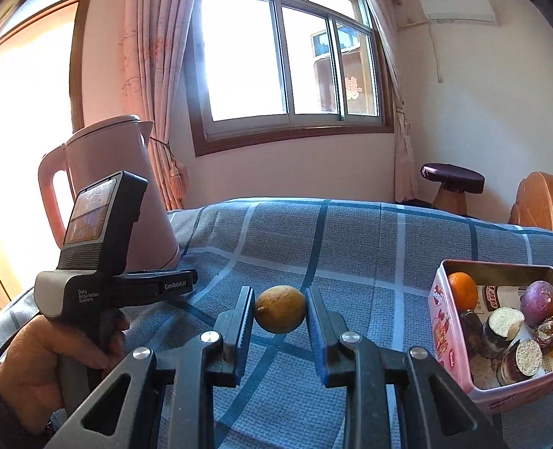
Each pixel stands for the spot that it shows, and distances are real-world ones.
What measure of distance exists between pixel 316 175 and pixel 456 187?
1169mm

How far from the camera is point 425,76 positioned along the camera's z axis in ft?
5.174

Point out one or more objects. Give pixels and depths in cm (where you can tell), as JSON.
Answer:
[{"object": "wooden chair", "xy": [544, 200]}, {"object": "dark stool", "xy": [452, 178], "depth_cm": 135.0}, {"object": "pink tin", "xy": [441, 313], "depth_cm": 15.0}]

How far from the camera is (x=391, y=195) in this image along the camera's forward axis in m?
2.135

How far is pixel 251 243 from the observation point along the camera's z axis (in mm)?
306

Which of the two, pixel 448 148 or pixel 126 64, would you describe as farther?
pixel 448 148

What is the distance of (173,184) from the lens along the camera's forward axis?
0.844 meters

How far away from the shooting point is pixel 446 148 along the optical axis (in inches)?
68.32

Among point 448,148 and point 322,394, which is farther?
point 448,148

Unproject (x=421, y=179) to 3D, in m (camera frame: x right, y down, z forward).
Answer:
(1.505, -0.489, 2.024)

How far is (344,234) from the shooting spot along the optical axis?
27.5 cm

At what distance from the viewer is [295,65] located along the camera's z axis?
1.246m

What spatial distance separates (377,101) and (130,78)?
1963 mm

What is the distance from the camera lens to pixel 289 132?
1251 mm

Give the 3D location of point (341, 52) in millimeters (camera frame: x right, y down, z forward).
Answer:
(493, -1333, 1352)

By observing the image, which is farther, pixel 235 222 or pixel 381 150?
pixel 381 150

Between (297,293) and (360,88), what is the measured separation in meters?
2.107

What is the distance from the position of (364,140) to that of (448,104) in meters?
1.090
